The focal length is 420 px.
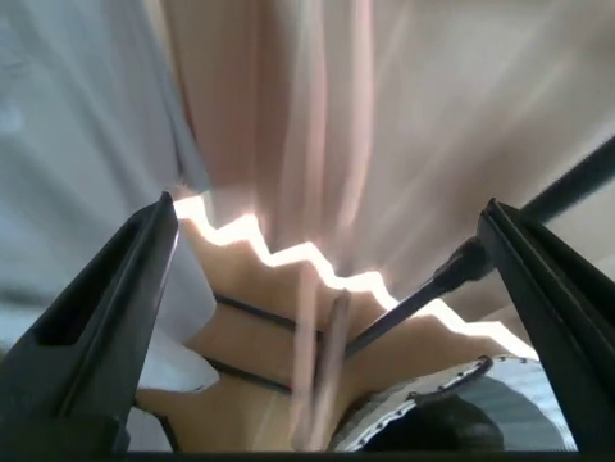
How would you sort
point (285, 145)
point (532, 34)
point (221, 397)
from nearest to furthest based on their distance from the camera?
point (532, 34) → point (285, 145) → point (221, 397)

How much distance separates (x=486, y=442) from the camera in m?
0.91

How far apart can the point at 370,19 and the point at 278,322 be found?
29.66 inches

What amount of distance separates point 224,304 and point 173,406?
10.00 inches

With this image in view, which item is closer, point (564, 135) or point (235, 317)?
point (564, 135)

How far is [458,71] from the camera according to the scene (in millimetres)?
476

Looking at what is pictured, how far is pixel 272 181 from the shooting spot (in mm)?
817

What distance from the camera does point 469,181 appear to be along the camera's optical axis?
0.66 meters

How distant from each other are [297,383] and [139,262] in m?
0.96

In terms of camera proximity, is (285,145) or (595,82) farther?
(285,145)

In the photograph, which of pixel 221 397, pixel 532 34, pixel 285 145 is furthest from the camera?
pixel 221 397

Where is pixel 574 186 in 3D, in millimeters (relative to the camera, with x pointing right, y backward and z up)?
(155, -243, 26)

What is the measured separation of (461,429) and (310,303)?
0.45 meters

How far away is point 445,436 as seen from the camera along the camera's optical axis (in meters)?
0.95

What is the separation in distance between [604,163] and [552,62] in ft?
0.90

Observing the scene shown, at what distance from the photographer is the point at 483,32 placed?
1.406 ft

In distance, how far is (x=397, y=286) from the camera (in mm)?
1079

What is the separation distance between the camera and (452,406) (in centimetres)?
91.0

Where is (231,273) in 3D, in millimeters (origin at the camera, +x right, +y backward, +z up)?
(-192, -1064, -109)

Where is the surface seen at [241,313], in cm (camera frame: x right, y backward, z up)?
(-16.1, -103.0, -20.3)

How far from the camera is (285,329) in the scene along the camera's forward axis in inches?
40.66

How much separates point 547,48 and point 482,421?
2.555 ft

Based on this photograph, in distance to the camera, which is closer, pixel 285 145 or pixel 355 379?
pixel 285 145
